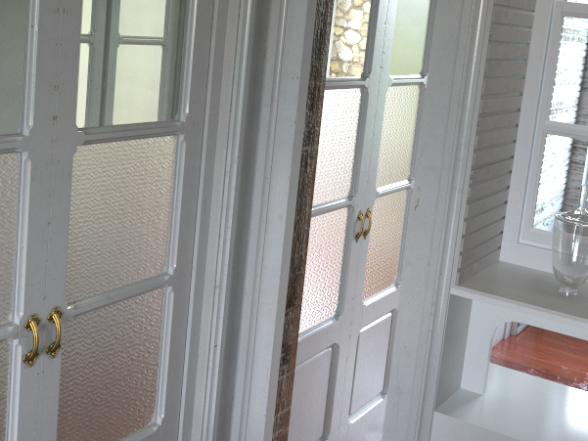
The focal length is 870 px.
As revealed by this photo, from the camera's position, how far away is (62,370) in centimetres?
210

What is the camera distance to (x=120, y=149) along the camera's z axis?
6.88 ft

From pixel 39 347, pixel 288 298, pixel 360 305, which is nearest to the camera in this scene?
pixel 39 347

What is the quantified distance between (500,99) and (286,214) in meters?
0.68

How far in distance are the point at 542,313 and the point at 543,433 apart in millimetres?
347

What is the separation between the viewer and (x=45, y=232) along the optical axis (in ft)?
6.34

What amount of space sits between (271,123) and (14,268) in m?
0.83

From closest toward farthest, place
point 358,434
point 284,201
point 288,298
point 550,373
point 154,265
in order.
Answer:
point 154,265
point 284,201
point 288,298
point 358,434
point 550,373

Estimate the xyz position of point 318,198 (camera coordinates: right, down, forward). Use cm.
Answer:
(8, -7, 298)

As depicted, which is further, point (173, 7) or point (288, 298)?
point (288, 298)

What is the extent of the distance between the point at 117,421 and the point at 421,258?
0.89 meters

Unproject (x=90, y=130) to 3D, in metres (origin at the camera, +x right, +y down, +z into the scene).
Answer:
(-0.46, -0.21, 1.99)

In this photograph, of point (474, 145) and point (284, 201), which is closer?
point (474, 145)

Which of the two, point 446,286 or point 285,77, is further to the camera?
point 285,77

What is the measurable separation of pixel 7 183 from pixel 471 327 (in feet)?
4.24

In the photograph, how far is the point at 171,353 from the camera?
7.96ft

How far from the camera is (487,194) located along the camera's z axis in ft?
7.55

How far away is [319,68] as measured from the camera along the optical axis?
2.54 metres

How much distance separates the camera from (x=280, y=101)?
7.90 ft

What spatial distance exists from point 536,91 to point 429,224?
0.50 meters

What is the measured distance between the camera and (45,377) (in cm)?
204

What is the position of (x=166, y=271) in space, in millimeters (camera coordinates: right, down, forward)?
(-337, 134, 2351)

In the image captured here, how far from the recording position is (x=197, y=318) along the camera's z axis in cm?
247
